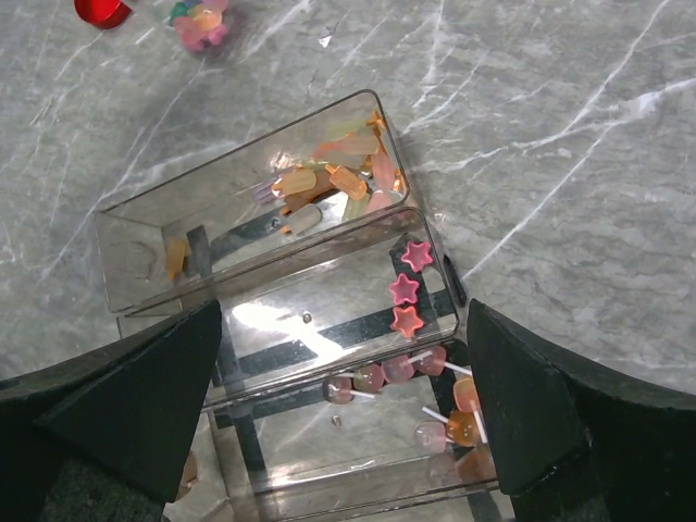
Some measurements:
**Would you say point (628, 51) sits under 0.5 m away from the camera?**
yep

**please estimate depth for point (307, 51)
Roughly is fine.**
0.35 m

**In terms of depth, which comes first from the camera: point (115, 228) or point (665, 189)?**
point (665, 189)

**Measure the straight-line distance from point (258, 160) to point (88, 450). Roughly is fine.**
0.27 m

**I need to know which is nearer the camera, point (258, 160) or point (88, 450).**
point (88, 450)

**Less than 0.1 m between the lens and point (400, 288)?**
nope

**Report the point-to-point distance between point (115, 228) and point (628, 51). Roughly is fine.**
0.39 m

